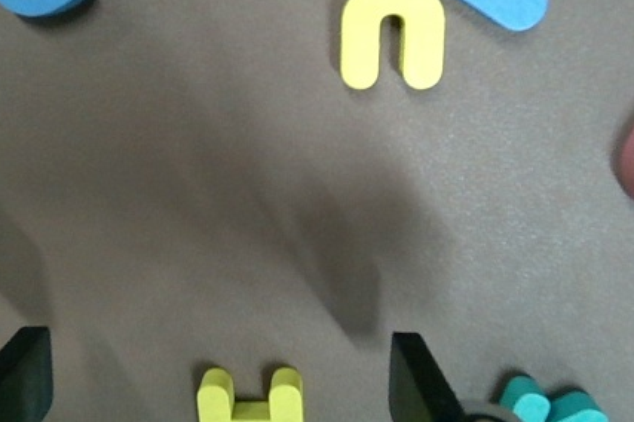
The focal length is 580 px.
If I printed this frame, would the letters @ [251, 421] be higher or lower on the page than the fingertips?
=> lower
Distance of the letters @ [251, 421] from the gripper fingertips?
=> 18 mm
